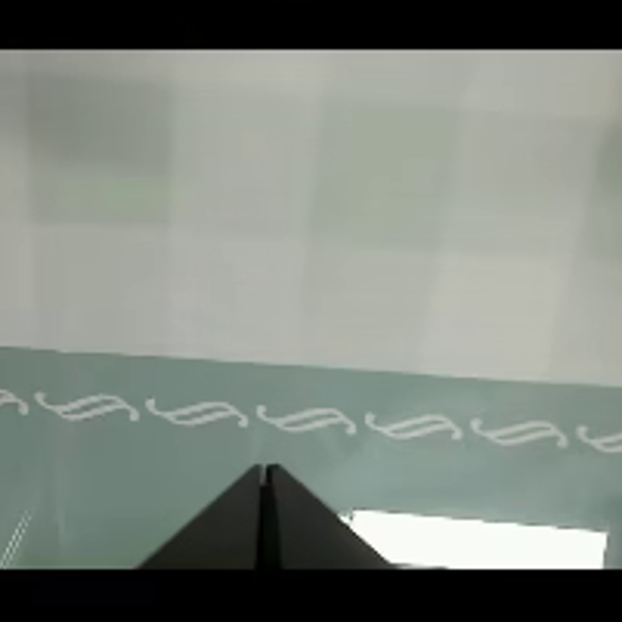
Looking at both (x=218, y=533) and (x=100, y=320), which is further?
(x=100, y=320)

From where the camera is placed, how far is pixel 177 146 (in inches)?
8.33

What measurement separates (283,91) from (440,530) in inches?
6.56

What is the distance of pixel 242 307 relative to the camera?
230 mm

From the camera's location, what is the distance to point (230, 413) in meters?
0.242

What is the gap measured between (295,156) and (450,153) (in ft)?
0.154

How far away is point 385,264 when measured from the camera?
0.231 meters

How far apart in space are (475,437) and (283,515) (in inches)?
4.62

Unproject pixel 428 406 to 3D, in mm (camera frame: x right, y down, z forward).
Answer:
(41, 34, 250)

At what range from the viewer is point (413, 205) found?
22.5 cm

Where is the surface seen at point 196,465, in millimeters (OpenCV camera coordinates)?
(-41, 55, 247)

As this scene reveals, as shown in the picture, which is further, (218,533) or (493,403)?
(493,403)

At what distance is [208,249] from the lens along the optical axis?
223mm

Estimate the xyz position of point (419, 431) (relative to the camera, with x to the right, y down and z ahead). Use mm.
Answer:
(38, 43, 252)

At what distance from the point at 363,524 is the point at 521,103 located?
5.99 inches

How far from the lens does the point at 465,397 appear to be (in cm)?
24.9

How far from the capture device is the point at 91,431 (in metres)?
0.238

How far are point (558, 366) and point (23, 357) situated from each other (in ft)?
0.590

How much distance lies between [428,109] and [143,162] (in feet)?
0.282

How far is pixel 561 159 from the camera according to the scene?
22.7 centimetres

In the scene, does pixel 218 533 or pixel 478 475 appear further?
pixel 478 475
